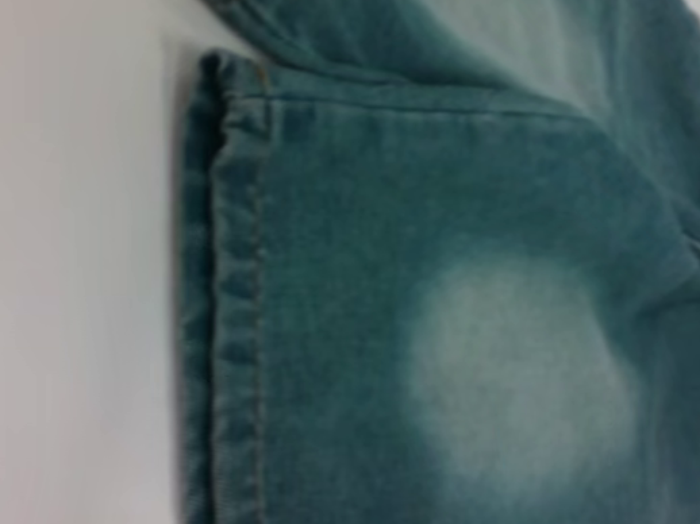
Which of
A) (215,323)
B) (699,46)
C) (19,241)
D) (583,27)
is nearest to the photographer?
(19,241)

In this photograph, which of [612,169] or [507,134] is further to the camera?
[612,169]

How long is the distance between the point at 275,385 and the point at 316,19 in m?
0.114

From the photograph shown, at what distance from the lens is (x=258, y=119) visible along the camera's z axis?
22.4cm

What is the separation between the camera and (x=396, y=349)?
27.3 cm

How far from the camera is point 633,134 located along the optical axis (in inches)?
17.79

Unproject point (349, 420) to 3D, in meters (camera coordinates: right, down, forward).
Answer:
(0.000, 0.049, 0.250)

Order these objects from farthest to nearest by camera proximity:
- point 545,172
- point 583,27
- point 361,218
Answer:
point 583,27
point 545,172
point 361,218

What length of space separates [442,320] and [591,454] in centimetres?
12.1

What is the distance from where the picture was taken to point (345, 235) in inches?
10.16

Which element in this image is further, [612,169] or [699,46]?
[699,46]

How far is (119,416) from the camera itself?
0.190 m

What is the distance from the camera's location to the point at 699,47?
1.623 ft

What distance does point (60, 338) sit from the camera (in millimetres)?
180

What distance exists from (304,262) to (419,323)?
0.201ft

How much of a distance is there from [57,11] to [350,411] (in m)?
0.138

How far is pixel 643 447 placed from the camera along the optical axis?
0.408m

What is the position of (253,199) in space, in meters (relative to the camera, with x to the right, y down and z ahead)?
(-0.027, -0.018, 0.228)

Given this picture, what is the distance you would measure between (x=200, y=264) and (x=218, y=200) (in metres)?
0.018

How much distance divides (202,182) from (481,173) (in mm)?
116

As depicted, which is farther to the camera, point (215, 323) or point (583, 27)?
point (583, 27)

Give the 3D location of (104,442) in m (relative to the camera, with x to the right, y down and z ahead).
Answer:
(-0.056, 0.041, 0.186)

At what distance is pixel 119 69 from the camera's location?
0.202 m
